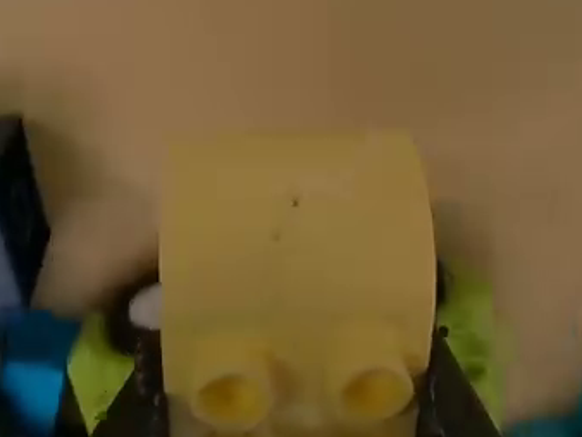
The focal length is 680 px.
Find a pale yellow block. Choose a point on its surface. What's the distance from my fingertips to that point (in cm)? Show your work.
Where the fingertips would meet: at (262, 394), depth ≈ 9.5 cm
Pale yellow block: at (298, 248), depth ≈ 7.8 cm
Ahead = object depth - fingertip depth = 7.8 - 9.5 = -1.7 cm
Right of the fingertips ≈ 0.4 cm
Down from the fingertips ≈ -2.3 cm
Straight-line distance = √(ahead² + right² + down²) = √((-1.7)² + 0.4² + (-2.3)²) = 2.9 cm
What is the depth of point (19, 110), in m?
0.143
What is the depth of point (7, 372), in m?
0.147
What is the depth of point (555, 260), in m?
0.160
